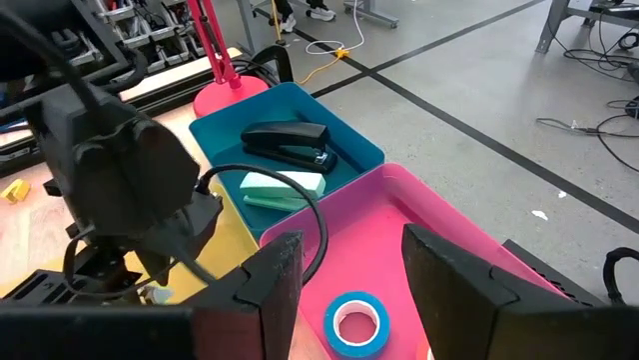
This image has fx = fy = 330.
<question>Is it the blue tape roll or the black stapler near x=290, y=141 that is closer to the gripper's fingertips?</question>
<answer>the blue tape roll</answer>
<question>After a forward step of 50 cm, would the gripper's fingertips sit short of the pink bin near x=386, y=200?</question>
<answer>no</answer>
<question>Quick one: left or right to line the gripper up with the pink bin near x=386, y=200?</question>
<answer>right</answer>
<question>In the image, is the pink bin near x=386, y=200 down or up with respect to the black stapler?</question>
<answer>down</answer>
